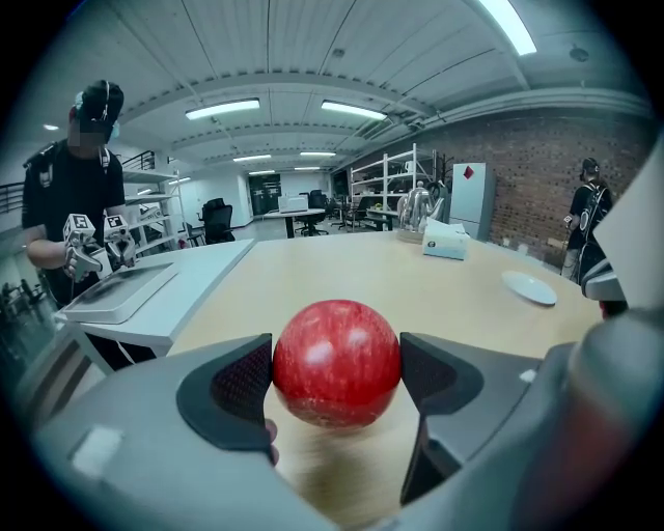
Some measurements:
1. Estimate depth: the spot at (210,240).
2.004 m
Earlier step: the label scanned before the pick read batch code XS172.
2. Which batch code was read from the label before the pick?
XS172
3. What's the camera's distance to the spot at (331,261)?
0.419 m
4. The spot at (288,313) vs the spot at (245,146), which is nearer the lens?
The spot at (288,313)
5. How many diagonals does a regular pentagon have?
A regular pentagon has five diagonals.
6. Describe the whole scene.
A gripper holds something over a pale table in a large indoor workspace with ceiling lights, shelves and office chairs. A person in dark clothes stands at a white table on the left, and another person stands near the wall on the right. A tissue box and a white plate sit farther back on the table.
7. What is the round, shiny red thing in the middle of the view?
An apple
8. Which would the camera see as farther away: the apple at (337,364) or the spot at (420,281)?
The spot at (420,281)
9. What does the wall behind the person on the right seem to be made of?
It seems to be made of brick.
